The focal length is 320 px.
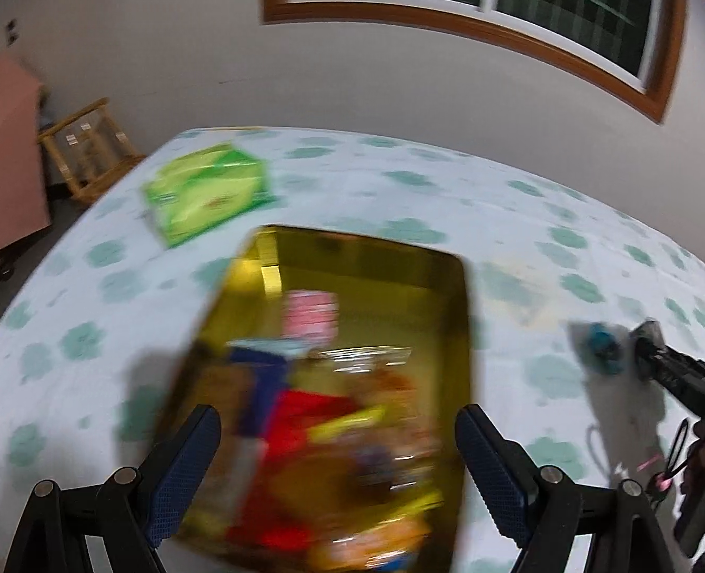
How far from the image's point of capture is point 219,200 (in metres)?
0.315

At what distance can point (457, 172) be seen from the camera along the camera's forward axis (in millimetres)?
455

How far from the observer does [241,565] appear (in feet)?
0.344

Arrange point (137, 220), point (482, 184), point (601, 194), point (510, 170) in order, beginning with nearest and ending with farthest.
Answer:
point (137, 220)
point (482, 184)
point (510, 170)
point (601, 194)

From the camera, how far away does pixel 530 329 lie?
0.875ft

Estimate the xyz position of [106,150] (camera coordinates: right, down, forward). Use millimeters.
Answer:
(-1216, -728, 1180)

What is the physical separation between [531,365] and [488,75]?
1.057 metres

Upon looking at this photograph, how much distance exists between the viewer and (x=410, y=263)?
264mm

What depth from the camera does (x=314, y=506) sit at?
0.137 m

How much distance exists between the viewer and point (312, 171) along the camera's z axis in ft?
1.393

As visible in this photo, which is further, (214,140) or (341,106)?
(341,106)

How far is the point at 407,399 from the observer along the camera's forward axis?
0.626 ft

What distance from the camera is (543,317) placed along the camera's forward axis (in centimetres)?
27.7

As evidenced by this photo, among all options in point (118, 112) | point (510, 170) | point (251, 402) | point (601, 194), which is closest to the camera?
point (251, 402)

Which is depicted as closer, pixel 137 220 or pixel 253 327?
pixel 253 327

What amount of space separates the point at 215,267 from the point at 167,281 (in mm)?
52

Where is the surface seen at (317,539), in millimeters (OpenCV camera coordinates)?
(-16, 126, 125)

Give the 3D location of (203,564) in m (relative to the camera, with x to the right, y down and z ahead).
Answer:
(-0.091, 0.169, 0.128)

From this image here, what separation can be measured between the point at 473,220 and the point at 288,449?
323 millimetres

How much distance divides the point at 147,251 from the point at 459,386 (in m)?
0.337

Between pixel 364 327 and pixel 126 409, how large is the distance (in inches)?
8.05

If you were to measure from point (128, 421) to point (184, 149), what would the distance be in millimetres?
488

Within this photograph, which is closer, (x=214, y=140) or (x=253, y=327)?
(x=253, y=327)
